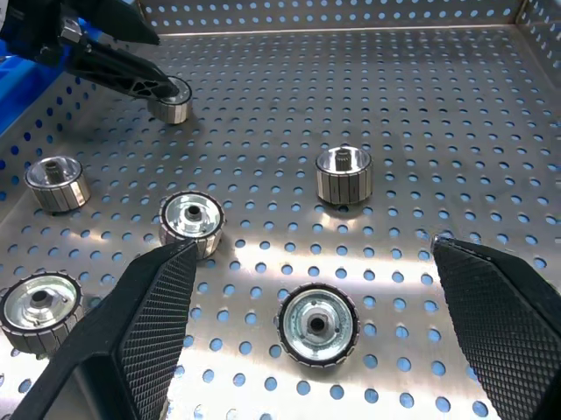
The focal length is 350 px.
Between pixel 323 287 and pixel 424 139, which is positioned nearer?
pixel 323 287

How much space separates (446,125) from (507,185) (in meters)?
0.073

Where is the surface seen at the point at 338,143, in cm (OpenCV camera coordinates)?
(5.2, -5.4, 28.4)

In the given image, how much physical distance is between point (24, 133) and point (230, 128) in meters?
0.162

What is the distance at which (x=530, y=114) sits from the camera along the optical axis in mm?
291

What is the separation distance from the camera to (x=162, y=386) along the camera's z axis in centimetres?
7.3

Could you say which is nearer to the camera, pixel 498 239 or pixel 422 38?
pixel 498 239

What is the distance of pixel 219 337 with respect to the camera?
0.626ft

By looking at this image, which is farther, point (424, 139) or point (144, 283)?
point (424, 139)

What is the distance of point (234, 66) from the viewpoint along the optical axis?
38.2 cm

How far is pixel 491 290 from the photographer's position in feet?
0.248

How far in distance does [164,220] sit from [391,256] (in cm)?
13.9

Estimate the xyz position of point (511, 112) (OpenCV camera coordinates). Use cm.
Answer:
(20.2, -8.3, 29.4)

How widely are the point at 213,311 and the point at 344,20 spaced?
1.217ft

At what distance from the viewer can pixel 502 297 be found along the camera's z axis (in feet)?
0.236

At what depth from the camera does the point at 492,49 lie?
36.2cm

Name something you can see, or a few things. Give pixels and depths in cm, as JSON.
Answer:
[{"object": "roller", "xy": [317, 325], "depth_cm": 16.4}]

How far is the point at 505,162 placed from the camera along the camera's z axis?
25.8 cm
